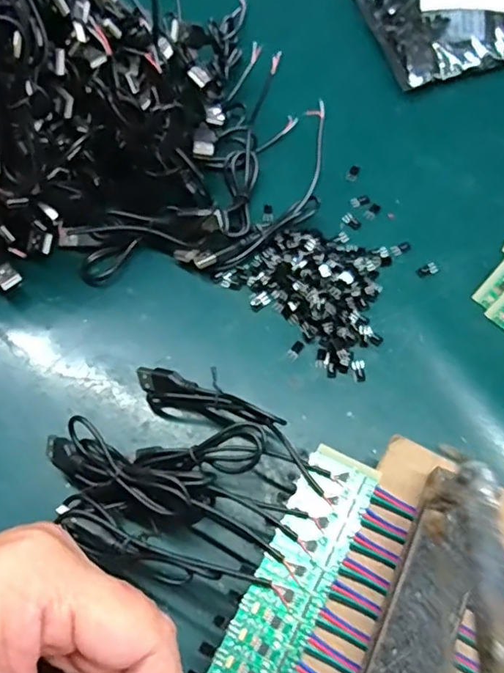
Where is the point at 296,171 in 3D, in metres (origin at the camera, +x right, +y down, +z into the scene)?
(0.030, -0.111, 0.405)

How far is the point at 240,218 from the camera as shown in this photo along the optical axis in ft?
1.24

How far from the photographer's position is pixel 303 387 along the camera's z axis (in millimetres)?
336

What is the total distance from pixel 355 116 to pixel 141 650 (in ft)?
1.21

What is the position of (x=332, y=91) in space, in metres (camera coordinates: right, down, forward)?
(0.057, -0.173, 0.427)

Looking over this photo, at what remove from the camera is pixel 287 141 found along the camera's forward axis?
0.41 metres

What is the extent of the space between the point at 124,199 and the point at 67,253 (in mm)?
54

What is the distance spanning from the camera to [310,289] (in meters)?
0.36

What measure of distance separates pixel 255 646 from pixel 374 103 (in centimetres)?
35.9

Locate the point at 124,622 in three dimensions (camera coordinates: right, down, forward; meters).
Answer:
(-0.037, 0.082, 0.164)

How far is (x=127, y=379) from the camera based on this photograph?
1.123ft

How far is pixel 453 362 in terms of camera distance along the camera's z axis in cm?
34.1

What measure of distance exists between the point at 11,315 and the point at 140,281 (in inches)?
3.18

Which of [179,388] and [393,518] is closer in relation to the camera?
[393,518]

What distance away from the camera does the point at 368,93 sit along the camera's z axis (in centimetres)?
42.9

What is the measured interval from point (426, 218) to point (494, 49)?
0.14m

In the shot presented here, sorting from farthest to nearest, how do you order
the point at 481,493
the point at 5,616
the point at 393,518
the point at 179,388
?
the point at 179,388 → the point at 393,518 → the point at 481,493 → the point at 5,616

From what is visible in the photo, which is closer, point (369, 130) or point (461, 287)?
point (461, 287)

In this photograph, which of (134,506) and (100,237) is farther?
(100,237)

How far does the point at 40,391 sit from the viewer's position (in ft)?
1.10

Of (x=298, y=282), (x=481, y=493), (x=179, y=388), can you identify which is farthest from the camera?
(x=298, y=282)

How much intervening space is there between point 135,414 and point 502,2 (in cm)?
38.6

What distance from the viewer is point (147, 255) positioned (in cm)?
37.6
